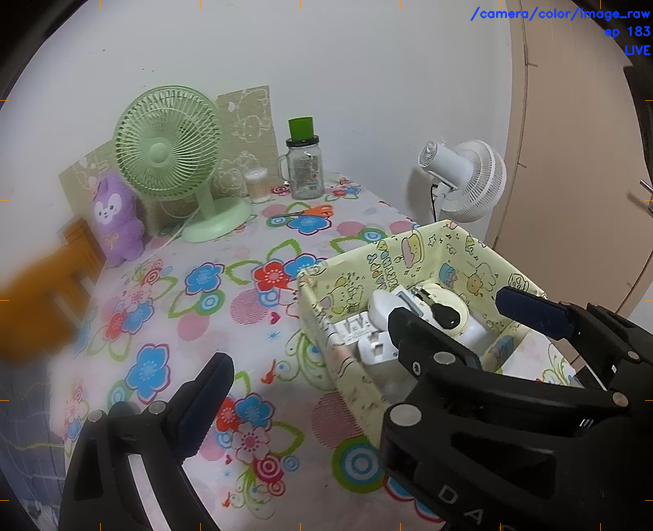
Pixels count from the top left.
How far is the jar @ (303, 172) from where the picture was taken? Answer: 19.6 inches
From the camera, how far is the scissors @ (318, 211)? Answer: 19.6 inches
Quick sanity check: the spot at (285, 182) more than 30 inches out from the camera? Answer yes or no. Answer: no
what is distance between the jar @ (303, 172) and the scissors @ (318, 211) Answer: 3.9 inches
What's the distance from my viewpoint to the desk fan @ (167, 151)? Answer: 11.5 inches
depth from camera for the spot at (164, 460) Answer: 1.8 inches
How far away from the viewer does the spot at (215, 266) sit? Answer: 15.6 inches
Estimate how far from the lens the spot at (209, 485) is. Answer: 6.4 inches
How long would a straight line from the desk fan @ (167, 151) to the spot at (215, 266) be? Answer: 8.4 inches
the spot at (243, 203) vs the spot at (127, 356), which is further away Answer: the spot at (243, 203)
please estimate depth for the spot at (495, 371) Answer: 5.6 inches
